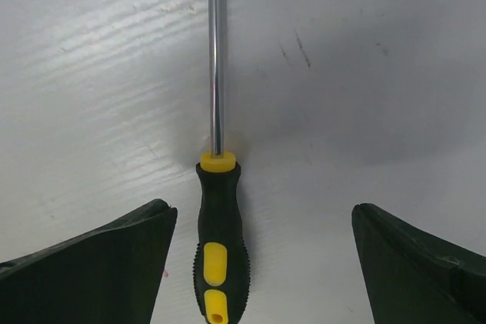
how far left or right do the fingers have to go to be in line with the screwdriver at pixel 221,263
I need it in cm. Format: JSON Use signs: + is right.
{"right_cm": -2.1}

